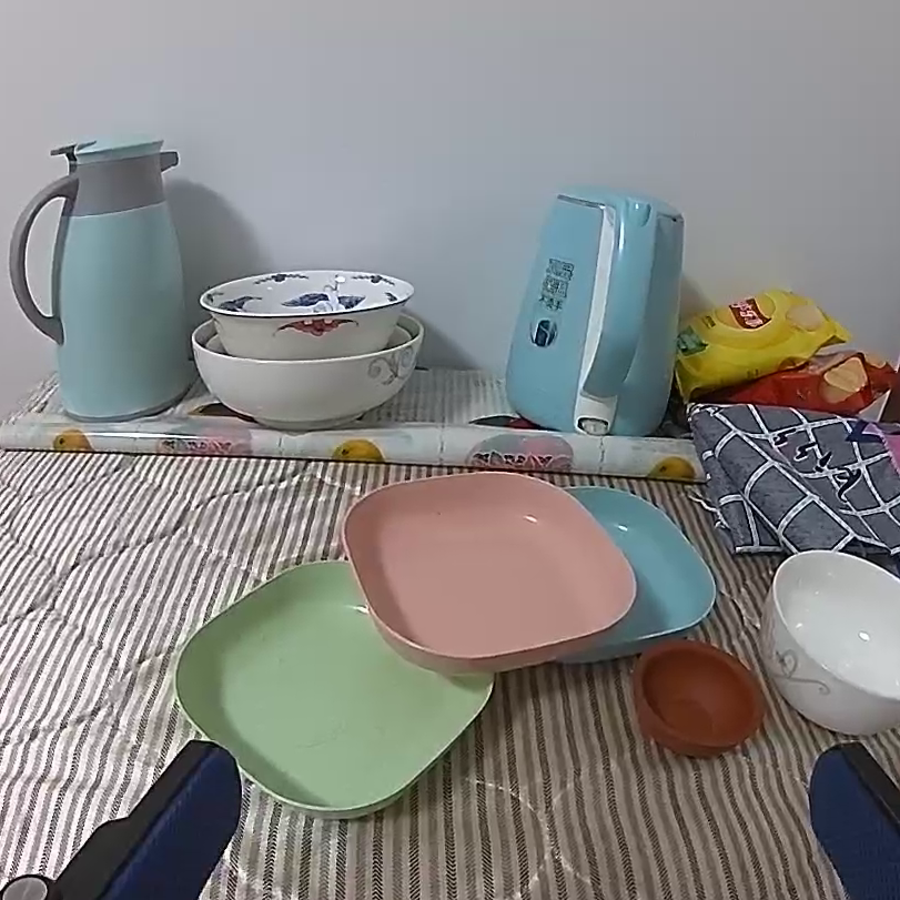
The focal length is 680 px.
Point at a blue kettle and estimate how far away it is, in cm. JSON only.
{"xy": [599, 315], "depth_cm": 49.8}
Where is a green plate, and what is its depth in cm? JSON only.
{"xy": [316, 687], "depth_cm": 33.7}
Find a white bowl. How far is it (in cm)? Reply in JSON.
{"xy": [855, 639], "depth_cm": 39.3}
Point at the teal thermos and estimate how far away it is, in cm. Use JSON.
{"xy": [117, 280], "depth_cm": 44.6}
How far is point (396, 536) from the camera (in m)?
0.39
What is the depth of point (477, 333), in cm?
66.0
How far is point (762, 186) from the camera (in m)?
0.59
